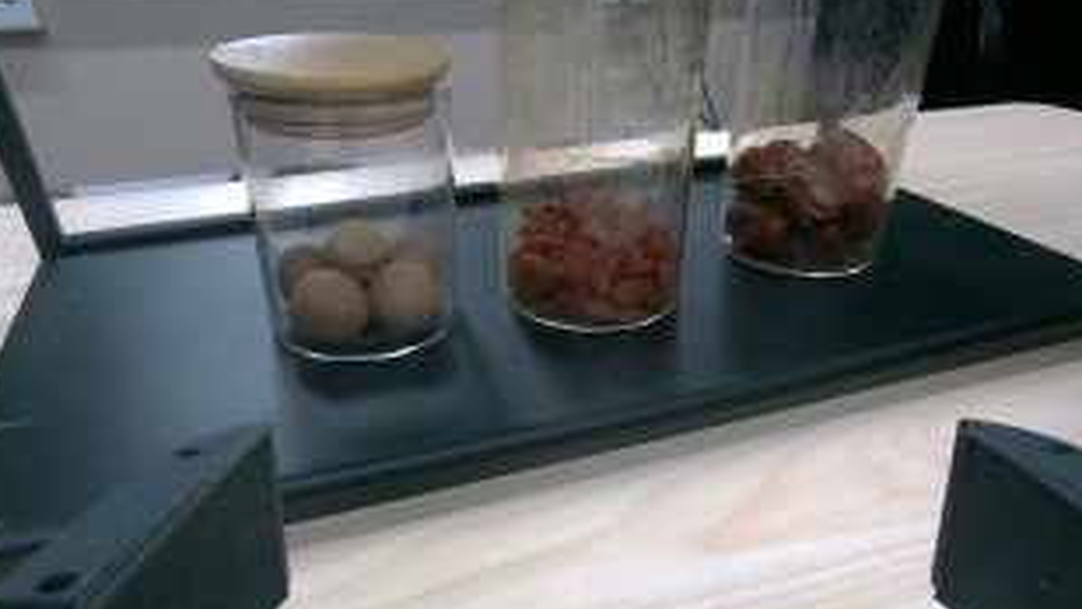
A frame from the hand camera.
the jar located at (334,92) maximum length	4 inches
the jar located at (334,92)_width	2 inches
